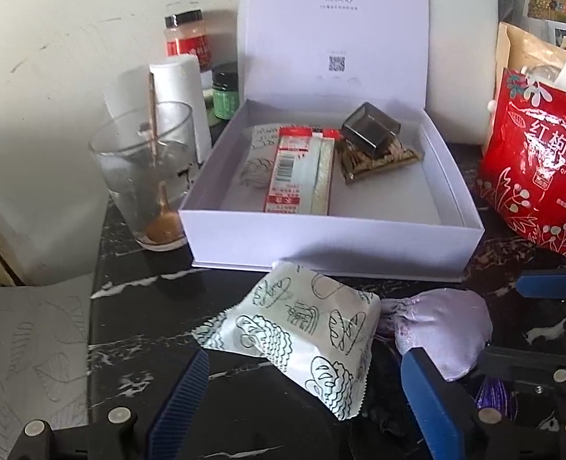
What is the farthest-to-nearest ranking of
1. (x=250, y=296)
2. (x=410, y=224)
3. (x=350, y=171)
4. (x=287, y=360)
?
(x=350, y=171) > (x=410, y=224) > (x=250, y=296) > (x=287, y=360)

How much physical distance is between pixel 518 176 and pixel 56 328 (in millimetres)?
809

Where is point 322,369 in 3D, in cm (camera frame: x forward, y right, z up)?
(14.9, 1.9, -6.9)

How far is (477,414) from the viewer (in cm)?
6.4

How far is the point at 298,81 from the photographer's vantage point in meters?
0.37

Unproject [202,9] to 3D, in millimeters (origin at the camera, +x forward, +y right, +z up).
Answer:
(445, -143, 379)

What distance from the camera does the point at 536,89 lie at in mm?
207

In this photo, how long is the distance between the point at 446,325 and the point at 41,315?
762 mm

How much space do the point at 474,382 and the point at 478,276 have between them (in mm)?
101

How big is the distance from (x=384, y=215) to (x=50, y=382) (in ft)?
2.10

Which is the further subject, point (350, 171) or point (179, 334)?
point (350, 171)

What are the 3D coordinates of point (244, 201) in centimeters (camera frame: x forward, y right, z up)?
(31.6, -3.8, 2.8)

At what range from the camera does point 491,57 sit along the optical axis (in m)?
0.32

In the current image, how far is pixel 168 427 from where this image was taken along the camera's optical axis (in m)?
0.07

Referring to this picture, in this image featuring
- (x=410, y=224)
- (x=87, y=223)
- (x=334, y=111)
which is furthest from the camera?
(x=87, y=223)

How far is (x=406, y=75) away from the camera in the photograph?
13.50 inches

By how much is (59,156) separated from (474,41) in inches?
28.75

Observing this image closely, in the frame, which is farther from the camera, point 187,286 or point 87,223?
point 87,223

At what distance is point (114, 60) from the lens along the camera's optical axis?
0.45 m

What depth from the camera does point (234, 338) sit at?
0.569ft

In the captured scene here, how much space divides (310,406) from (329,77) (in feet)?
1.15

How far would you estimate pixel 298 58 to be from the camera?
0.36 metres

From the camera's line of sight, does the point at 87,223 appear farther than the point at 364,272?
Yes
